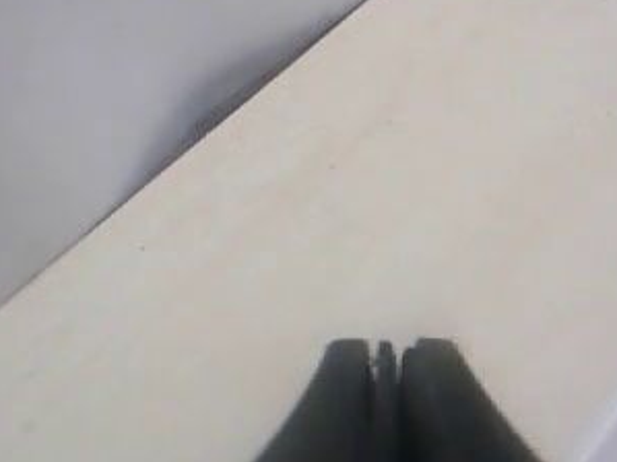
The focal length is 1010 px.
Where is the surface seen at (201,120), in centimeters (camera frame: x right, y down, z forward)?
(-4.5, -4.7, 43.5)

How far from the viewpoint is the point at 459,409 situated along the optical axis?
0.097 metres

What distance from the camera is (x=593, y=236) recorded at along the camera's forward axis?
1.196 feet

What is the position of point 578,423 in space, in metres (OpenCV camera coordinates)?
(0.086, 0.062, 0.322)

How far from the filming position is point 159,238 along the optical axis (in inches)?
15.66

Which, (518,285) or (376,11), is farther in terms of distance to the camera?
(376,11)

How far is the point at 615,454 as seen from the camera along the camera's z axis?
0.313 meters

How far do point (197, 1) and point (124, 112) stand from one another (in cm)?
5.1

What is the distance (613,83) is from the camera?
1.343 ft

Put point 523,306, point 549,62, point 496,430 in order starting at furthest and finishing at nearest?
point 549,62 → point 523,306 → point 496,430

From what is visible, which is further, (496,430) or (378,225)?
(378,225)

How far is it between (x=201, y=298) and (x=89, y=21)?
106mm

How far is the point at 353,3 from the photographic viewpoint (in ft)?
1.547

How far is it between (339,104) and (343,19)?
2.54 inches

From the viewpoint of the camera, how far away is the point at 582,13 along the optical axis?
0.437 metres

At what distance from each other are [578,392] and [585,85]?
0.143m

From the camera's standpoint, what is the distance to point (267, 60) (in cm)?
44.7

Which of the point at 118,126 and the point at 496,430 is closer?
the point at 496,430

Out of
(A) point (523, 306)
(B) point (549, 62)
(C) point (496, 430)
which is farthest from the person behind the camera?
(B) point (549, 62)

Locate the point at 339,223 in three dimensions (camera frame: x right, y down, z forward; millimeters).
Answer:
(12, -3, 388)

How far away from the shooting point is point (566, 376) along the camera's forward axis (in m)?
0.333

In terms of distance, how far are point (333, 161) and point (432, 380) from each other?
1.003ft

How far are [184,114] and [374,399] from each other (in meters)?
0.337
